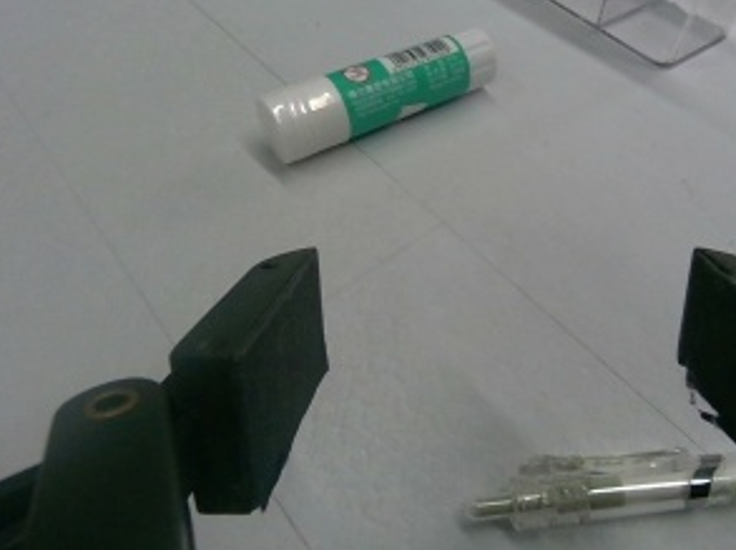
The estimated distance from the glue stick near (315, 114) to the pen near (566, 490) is 5.7 inches.
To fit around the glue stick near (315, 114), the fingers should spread 0.9 inches.
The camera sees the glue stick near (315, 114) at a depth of 7.6 inches.
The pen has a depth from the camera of 5.2 inches.
